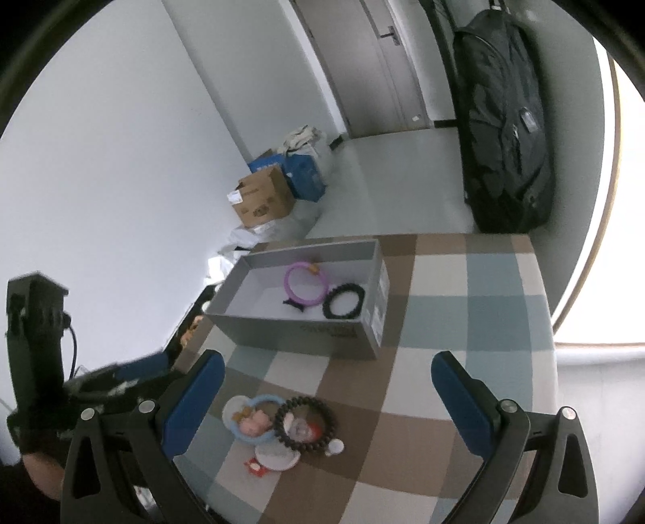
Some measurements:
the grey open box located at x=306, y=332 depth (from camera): 210 mm.
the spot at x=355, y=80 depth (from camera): 1783 mm.
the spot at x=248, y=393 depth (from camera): 234 mm.
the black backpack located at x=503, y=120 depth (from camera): 243 mm.
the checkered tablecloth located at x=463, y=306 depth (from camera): 218 mm.
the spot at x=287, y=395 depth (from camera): 220 mm.
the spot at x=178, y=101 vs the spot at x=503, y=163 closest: The spot at x=503, y=163.
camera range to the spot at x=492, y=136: 281 mm.
